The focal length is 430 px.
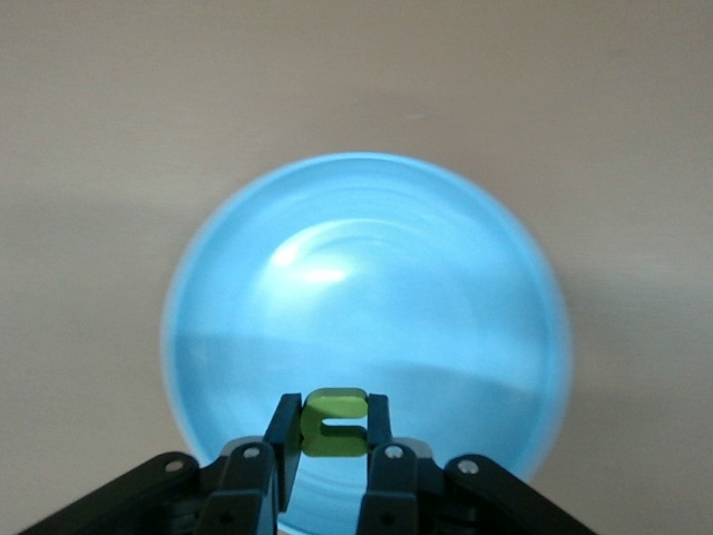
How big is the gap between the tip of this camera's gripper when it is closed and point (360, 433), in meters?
0.019

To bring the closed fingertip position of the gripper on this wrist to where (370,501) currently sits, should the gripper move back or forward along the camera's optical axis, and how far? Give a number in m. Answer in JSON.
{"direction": "back", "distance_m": 0.074}

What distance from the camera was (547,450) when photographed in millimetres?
232

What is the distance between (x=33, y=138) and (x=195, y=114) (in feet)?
0.332

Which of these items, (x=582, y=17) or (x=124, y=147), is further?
(x=124, y=147)

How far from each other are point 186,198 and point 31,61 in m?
0.126

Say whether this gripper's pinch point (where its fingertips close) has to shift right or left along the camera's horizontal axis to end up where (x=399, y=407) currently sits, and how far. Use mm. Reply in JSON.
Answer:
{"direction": "right", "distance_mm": 32}

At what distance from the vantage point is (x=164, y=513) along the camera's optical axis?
0.339 feet

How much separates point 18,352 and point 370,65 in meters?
0.269

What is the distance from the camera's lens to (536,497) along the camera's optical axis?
98 mm

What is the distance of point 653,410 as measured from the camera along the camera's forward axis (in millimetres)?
227

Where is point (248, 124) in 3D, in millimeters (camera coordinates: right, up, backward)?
(-63, 84, -243)

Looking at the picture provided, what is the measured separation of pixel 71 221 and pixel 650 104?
1.080ft

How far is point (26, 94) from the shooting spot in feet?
0.836

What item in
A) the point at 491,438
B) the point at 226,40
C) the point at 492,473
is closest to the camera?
the point at 492,473

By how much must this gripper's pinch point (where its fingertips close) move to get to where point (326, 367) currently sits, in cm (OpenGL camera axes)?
(-0.8, 1.0, -7.3)

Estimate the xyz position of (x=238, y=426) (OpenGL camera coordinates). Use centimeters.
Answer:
(-6.6, -8.4, -23.5)

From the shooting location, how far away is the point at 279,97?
241 mm

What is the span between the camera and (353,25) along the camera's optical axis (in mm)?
237

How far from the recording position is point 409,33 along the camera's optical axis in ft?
0.768

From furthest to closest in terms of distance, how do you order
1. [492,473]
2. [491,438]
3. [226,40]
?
1. [226,40]
2. [491,438]
3. [492,473]

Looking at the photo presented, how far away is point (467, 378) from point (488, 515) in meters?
0.135

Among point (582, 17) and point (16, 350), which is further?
point (16, 350)

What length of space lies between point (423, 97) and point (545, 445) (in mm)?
200

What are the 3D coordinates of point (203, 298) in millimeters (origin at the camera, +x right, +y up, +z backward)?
(-83, -14, -229)

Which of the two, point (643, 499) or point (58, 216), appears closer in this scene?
point (643, 499)

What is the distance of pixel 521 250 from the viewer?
20.7cm
